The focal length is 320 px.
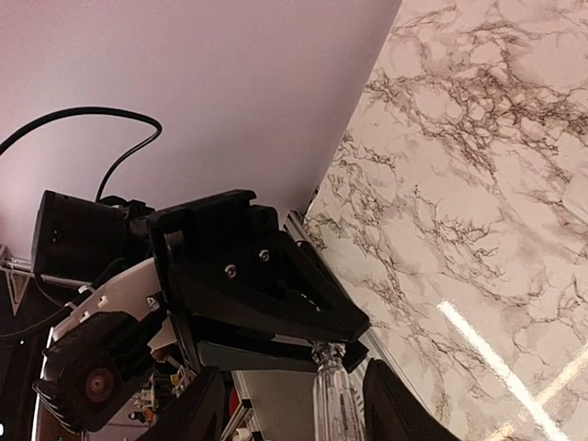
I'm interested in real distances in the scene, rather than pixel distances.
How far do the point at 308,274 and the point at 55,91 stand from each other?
0.635 metres

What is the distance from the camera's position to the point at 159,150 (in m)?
0.616

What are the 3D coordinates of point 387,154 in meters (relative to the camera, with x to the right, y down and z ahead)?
(0.175, -0.110, 0.526)

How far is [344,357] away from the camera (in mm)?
113

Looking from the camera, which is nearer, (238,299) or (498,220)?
(238,299)

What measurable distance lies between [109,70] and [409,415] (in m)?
0.661

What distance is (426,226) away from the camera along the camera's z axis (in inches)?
16.88

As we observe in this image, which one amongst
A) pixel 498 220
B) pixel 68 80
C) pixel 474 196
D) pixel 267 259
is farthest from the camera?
pixel 68 80

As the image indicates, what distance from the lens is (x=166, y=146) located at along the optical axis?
618mm

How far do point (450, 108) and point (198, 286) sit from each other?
44.6 centimetres

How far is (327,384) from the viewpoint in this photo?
9.4 cm

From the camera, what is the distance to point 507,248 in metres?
0.309

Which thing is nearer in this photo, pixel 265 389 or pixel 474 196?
pixel 474 196

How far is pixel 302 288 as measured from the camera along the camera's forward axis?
0.145m

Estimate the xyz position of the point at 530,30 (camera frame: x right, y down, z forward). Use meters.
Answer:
(0.331, -0.254, 0.287)

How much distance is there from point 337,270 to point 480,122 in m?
0.365

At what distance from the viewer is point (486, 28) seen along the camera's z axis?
13.96 inches

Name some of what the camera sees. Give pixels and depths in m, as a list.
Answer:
- rod (336,404): 0.085 m
